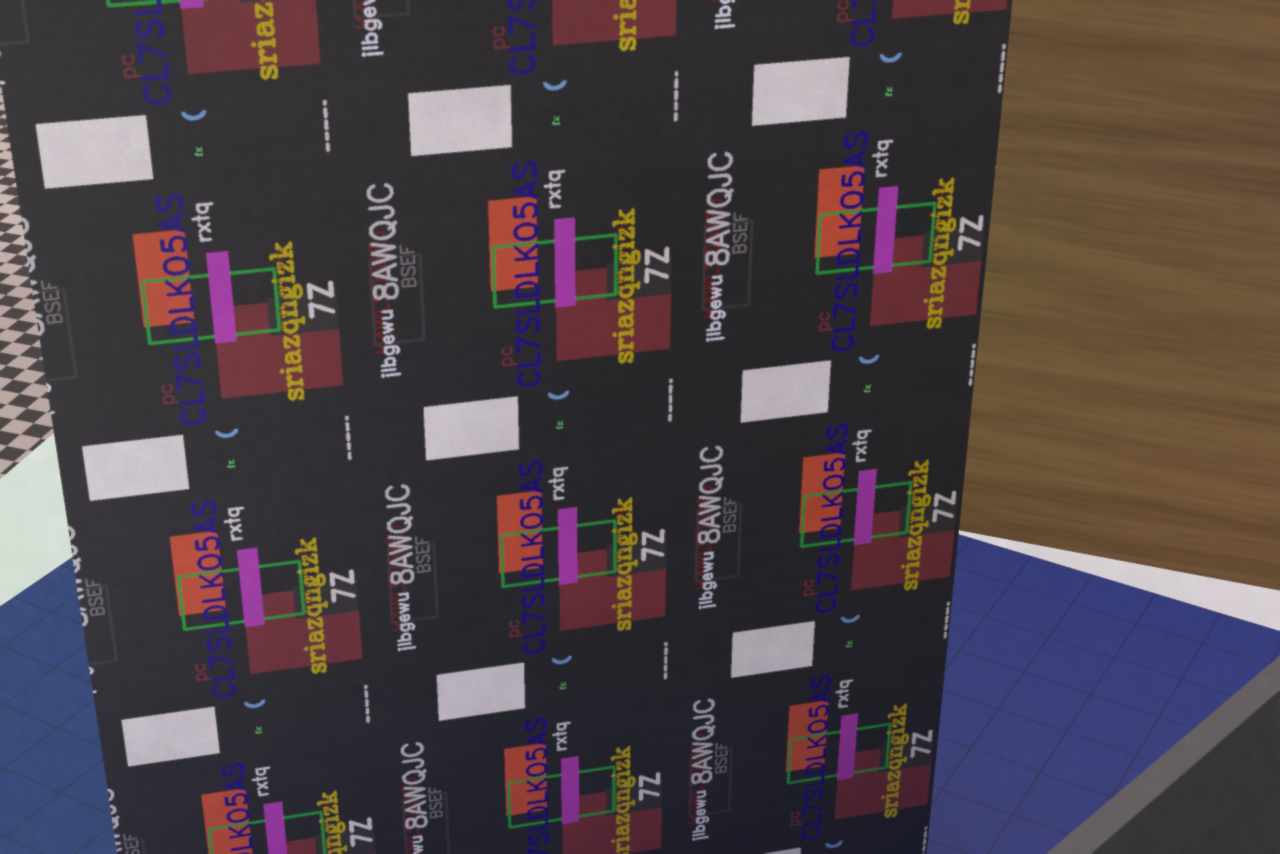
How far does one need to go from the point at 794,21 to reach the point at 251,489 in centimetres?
14.8

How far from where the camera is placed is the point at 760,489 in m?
0.477

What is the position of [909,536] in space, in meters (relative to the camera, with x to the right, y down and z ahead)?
(0.063, 0.026, 0.494)

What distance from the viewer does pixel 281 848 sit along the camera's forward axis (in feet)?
1.621

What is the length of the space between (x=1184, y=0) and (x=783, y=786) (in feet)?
1.571

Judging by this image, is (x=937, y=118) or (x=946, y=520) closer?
(x=937, y=118)

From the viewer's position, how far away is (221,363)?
429mm

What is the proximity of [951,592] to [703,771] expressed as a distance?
0.074m

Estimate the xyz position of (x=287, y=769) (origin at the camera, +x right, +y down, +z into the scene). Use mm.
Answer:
(-80, 78, 483)

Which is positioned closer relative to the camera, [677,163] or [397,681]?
[677,163]

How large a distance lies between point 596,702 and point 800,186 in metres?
0.134

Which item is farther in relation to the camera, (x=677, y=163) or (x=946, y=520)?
(x=946, y=520)

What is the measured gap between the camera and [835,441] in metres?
0.476

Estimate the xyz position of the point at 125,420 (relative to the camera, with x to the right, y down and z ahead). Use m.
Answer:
(-0.104, -0.001, 0.430)

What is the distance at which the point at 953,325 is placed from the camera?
1.536 ft

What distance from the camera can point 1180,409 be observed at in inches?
37.95

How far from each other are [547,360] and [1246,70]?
528 mm

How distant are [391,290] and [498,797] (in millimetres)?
138

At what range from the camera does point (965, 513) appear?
3.372 feet

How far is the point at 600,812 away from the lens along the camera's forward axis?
513 mm

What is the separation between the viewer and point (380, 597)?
0.466m
